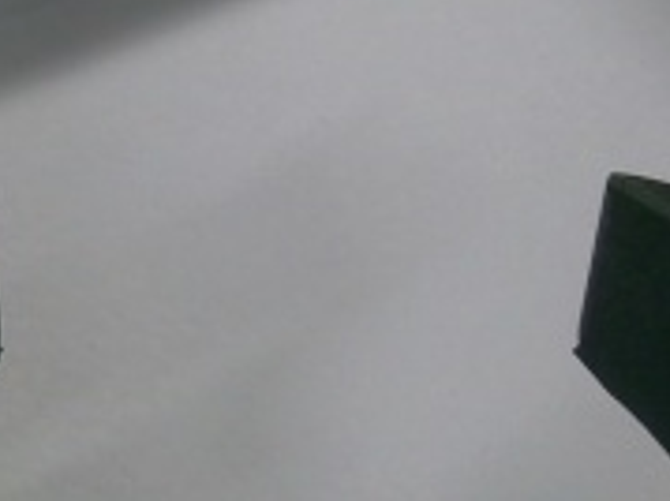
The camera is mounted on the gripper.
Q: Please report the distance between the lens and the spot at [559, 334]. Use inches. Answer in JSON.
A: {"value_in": 7.9}
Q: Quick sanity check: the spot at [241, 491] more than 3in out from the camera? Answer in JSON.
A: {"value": true}
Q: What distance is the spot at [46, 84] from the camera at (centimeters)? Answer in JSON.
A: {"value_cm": 19.1}
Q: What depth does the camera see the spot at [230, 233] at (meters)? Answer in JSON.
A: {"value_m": 0.189}
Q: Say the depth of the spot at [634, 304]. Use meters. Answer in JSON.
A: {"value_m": 0.102}
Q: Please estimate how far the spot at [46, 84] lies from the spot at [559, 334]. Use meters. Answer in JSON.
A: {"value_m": 0.137}
